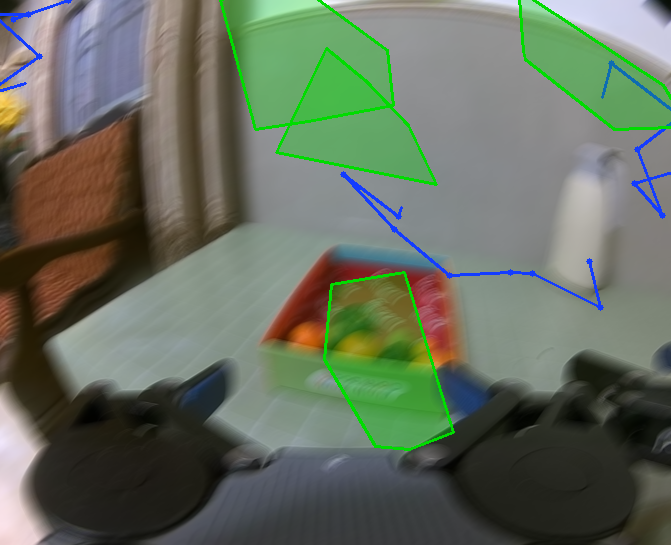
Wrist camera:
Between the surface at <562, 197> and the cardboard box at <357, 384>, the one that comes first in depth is the cardboard box at <357, 384>.
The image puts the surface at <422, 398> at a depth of 24 centimeters.
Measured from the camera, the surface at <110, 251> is 73 centimeters away.
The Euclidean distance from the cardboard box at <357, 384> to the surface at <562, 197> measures 59 centimeters.
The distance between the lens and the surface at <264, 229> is 73 centimeters.
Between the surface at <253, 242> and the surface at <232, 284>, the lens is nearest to the surface at <232, 284>.
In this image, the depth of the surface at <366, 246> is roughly 65 centimeters.
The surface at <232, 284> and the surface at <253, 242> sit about 19 centimeters from each other.
